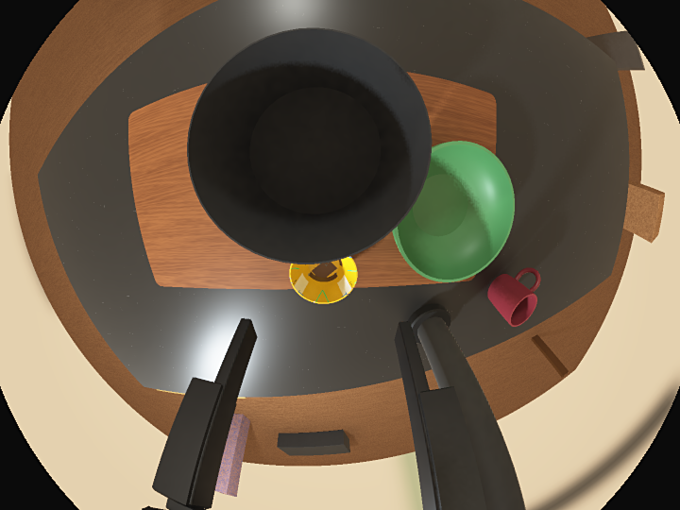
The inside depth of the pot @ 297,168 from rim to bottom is 13.6 centimeters.
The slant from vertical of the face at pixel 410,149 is 4°.
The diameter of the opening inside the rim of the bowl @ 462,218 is 18.4 centimeters.
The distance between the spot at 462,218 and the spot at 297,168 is 26.2 centimeters.
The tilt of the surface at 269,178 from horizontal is 0°.
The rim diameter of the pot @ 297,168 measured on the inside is 19.9 centimeters.
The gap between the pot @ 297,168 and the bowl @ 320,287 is 2.5 centimeters.
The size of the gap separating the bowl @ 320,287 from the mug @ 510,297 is 28.5 centimeters.
